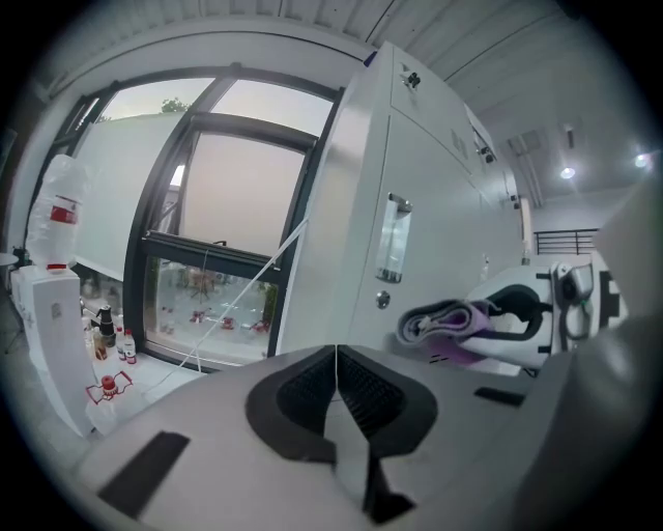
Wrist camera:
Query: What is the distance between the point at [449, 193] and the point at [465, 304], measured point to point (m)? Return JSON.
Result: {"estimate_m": 0.218}
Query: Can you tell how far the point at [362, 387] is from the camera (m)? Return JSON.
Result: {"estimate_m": 0.076}
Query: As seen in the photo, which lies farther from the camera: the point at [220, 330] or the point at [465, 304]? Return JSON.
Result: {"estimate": "point at [220, 330]"}
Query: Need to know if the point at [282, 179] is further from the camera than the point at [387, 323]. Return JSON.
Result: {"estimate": true}
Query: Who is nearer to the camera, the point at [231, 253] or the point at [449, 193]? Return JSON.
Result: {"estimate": "point at [449, 193]"}
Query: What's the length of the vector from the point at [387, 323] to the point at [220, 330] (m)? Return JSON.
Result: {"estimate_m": 1.446}
